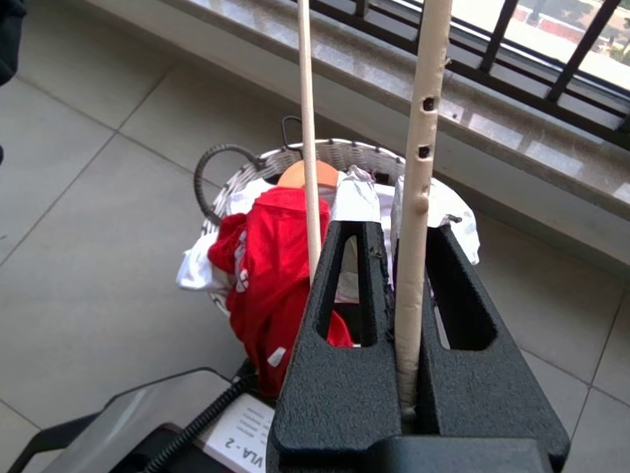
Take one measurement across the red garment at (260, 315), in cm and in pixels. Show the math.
Actual size ≈ 29.6 cm
Edge pixels: (255, 201), (265, 394)
Size in pixels = √((265 - 255)² + (394 - 201)²) = 193 px
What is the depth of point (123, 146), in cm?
123.6
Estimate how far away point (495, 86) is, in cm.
91.4
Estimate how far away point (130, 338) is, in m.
1.054
